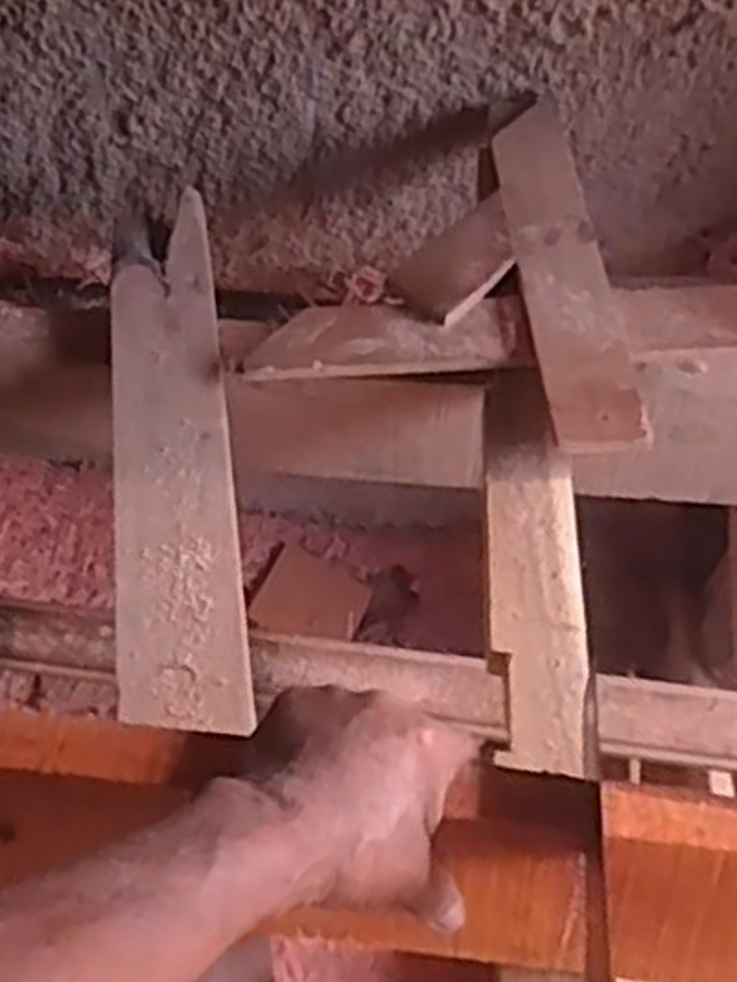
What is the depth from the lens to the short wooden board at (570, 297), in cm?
87.3
